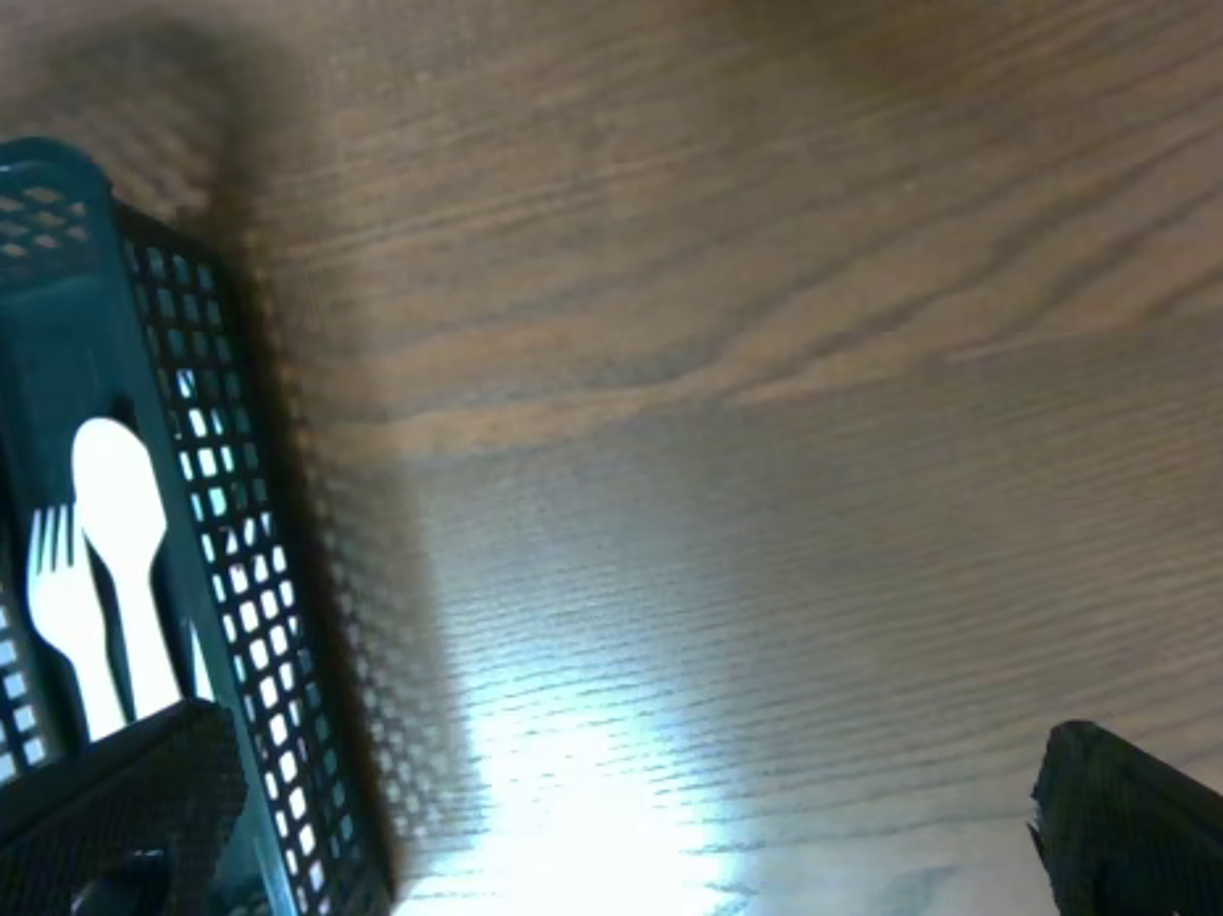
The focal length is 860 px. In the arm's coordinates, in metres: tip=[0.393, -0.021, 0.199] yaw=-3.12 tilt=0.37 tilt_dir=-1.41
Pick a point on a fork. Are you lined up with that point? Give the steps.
Fork: at (69, 622)
Going straight down, the gripper lands at: (665, 524)
Error right in the image ≈ -0.216 m
Error up in the image ≈ -0.038 m
Image right, in the arm's axes = (cos(yaw), sin(yaw)) = (cos(-3.12), sin(-3.12)) = (-1.000, -0.022)
Image up, in the arm's axes = (-sin(yaw), cos(yaw)) = (0.022, -1.000)
Move = error right × image right + error up × image up = -0.216 × (-1.000, -0.022) + (-0.038) × (0.022, -1.000) = (0.215, 0.043) m
New position = tip + move = (0.393, -0.021) + (0.215, 0.043) = (0.608, 0.022) m
Distance to move = √(0.215² + 0.043²) = 0.219 m
Lined up (within 0.02 m)? 0.219 ≥ 0.02, so no
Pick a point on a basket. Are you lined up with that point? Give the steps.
Basket: at (17, 311)
Going straight down, the gripper lands at: (665, 524)
Error right in the image ≈ -0.236 m
Error up in the image ≈ 0.074 m
Image right, in the arm's axes = (cos(yaw), sin(yaw)) = (cos(-3.12), sin(-3.12)) = (-1.000, -0.022)
Image up, in the arm's axes = (-sin(yaw), cos(yaw)) = (0.022, -1.000)
Move = error right × image right + error up × image up = -0.236 × (-1.000, -0.022) + 0.074 × (0.022, -1.000) = (0.238, -0.069) m
New position = tip + move = (0.393, -0.021) + (0.238, -0.069) = (0.631, -0.090) m
Distance to move = √(0.238² + (-0.069)²) = 0.248 m
Lined up (within 0.02 m)? 0.248 ≥ 0.02, so no
